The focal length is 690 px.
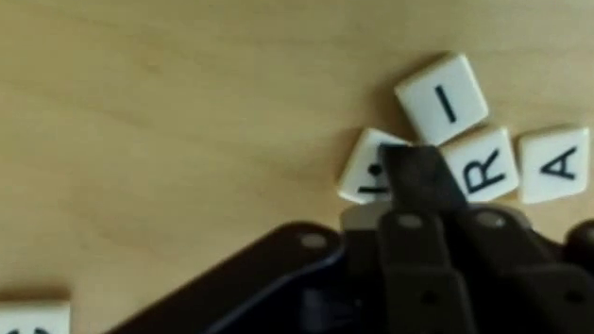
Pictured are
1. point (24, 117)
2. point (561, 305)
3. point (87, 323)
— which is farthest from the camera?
point (87, 323)

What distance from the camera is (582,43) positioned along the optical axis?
174mm

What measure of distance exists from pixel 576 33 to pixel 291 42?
0.074 metres

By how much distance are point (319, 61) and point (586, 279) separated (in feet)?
0.260

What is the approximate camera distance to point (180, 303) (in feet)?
0.346

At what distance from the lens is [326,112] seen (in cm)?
16.6

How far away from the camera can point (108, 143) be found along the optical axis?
0.157 metres

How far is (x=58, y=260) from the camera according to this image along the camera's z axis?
0.166m

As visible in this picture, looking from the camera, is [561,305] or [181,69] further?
[181,69]

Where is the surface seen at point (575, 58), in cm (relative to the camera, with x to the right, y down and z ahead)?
(7.1, -2.8, 17.6)

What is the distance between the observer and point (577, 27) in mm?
172

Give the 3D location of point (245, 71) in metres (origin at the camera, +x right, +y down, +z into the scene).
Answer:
(-0.012, -0.022, 0.158)

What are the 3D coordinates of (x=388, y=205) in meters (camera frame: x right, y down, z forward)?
(0.020, 0.008, 0.150)

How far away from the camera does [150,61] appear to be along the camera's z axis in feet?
0.498

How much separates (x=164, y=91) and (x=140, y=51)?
0.011 meters

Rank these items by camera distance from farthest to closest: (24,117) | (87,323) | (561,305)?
(87,323) → (24,117) → (561,305)

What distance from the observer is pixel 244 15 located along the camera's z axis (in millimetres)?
152

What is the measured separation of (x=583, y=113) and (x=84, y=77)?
0.127 m

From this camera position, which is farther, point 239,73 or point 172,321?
point 239,73

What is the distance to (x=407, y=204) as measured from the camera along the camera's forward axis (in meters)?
0.138

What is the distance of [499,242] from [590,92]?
78 millimetres

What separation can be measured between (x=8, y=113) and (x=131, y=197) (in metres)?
0.033

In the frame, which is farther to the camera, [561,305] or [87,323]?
[87,323]
